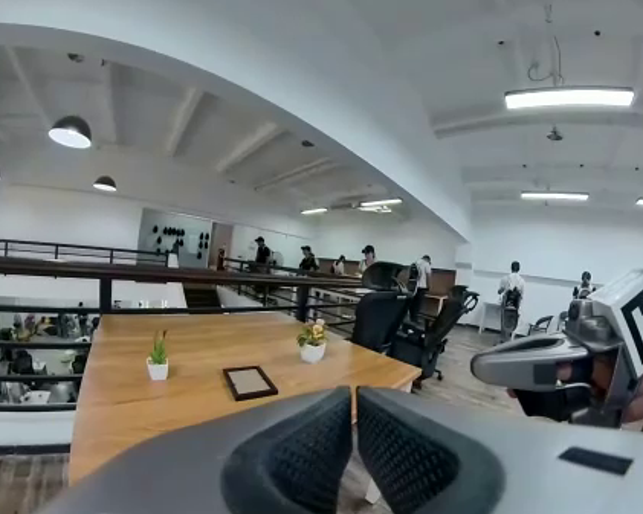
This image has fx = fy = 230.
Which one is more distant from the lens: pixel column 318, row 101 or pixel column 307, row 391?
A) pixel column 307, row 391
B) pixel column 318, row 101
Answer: B
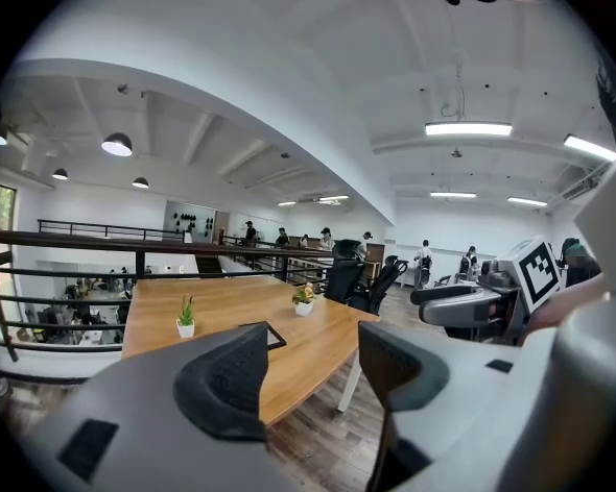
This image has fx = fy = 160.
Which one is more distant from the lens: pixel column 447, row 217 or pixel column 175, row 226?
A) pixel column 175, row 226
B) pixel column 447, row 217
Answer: A
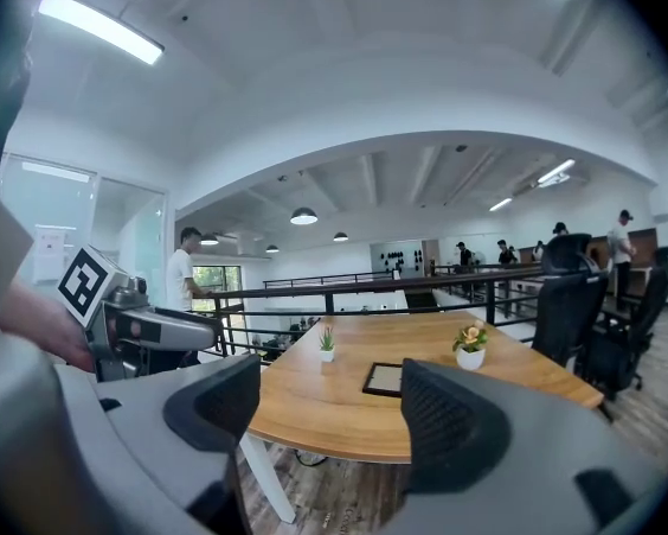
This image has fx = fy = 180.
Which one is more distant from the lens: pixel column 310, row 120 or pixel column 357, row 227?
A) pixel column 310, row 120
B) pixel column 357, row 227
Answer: B
